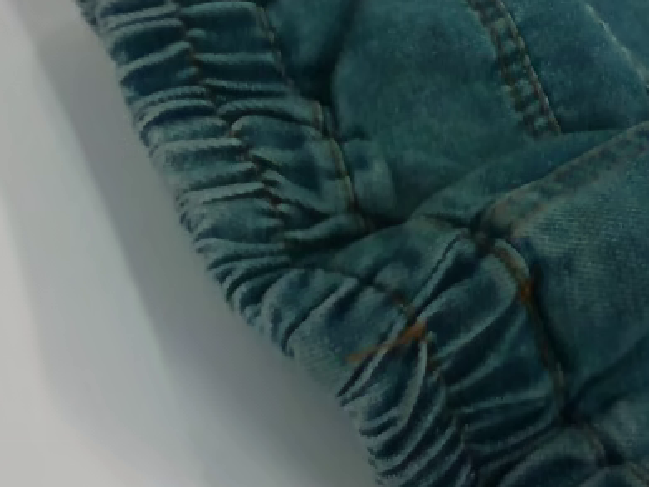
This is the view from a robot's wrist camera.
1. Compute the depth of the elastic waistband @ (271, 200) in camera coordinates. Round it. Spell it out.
Twenty-two centimetres
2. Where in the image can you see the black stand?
Not in this picture
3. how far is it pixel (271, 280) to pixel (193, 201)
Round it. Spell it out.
Two centimetres
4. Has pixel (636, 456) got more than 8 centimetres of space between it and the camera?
Yes
